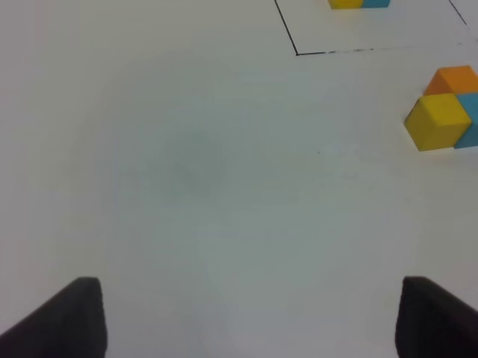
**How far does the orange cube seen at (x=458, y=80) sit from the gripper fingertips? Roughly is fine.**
41 cm

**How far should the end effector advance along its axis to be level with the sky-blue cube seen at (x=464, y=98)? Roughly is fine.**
34 cm

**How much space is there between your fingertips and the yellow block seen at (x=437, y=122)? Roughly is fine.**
37 cm

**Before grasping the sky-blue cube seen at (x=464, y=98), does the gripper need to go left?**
no

